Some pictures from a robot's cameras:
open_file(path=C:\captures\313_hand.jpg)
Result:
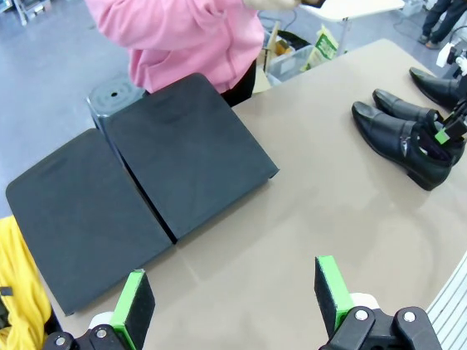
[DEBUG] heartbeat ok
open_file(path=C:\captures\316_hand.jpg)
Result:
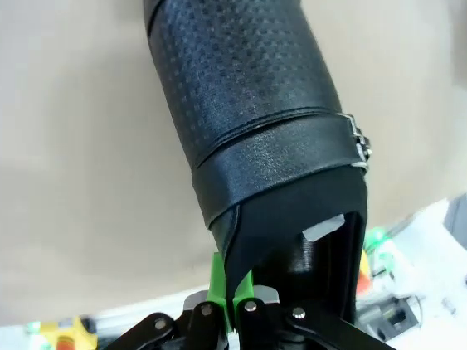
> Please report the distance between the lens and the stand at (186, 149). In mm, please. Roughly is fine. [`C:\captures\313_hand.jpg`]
512
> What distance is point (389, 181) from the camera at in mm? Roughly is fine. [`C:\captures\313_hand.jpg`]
590
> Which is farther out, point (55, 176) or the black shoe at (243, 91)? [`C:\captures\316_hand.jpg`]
point (55, 176)
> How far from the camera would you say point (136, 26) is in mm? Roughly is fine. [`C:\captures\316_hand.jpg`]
156
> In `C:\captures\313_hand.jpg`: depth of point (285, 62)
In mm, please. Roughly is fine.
1959
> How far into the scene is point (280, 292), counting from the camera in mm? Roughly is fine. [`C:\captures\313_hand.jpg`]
477
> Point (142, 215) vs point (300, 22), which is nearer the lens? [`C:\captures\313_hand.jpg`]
point (142, 215)
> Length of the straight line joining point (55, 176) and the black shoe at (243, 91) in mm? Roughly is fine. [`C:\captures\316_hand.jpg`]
153
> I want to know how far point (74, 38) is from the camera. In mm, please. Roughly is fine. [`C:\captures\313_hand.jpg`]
2507
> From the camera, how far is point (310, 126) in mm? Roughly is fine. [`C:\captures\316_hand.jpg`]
104
